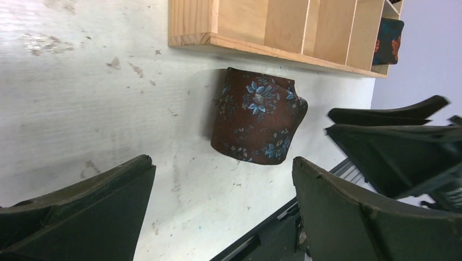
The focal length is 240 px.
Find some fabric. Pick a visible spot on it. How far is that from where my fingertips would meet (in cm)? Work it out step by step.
Where the fingertips would meet: pixel (221, 160), depth ~ 14.9 cm
Fabric: pixel (262, 108), depth ~ 18.7 cm
Ahead = object depth - fingertip depth = 18.7 - 14.9 = 3.8 cm
Right of the fingertips ~ 3.1 cm
Down from the fingertips ~ -3.7 cm
Distance = sqrt(ahead**2 + right**2 + down**2) = sqrt(3.8**2 + 3.1**2 + (-3.7)**2) = 6.1 cm
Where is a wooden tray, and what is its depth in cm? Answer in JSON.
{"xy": [315, 35], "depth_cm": 31.7}
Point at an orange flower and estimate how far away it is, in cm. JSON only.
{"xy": [395, 43], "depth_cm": 38.3}
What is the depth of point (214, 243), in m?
0.265
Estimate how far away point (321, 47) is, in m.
0.316
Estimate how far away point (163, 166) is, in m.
0.196
